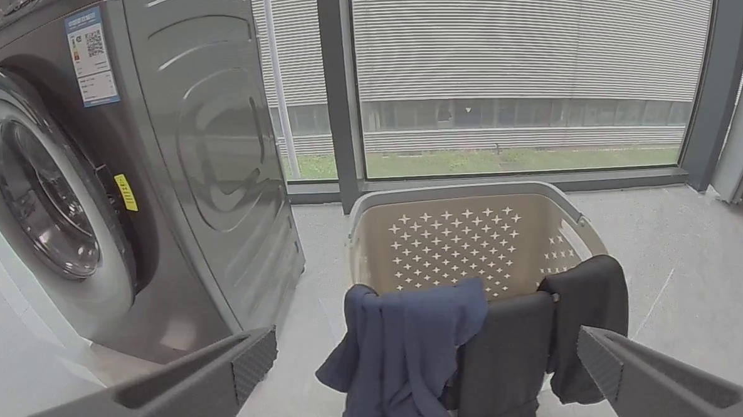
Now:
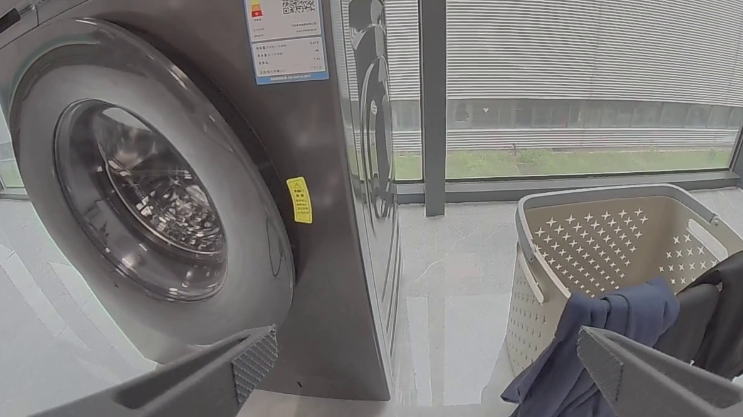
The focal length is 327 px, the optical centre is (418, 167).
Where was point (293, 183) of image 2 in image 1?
[118, 180]
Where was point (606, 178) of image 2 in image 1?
[535, 176]
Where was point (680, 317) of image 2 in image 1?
[490, 325]
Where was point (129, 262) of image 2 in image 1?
[44, 239]
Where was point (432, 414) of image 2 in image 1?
[299, 398]
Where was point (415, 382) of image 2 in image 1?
[292, 367]
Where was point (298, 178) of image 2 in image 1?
[120, 175]
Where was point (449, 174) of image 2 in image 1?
[372, 173]
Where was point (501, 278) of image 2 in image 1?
hidden
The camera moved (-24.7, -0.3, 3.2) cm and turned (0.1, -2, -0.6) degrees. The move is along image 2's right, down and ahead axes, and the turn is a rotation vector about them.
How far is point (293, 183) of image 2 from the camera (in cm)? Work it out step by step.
Match in image 1: (118, 180)
Lens distortion: too large to triangulate
Estimated depth ~ 30.8 cm
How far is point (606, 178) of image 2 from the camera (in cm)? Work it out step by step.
Match in image 1: (535, 176)
Lens distortion: too large to triangulate
Estimated depth ~ 119.0 cm
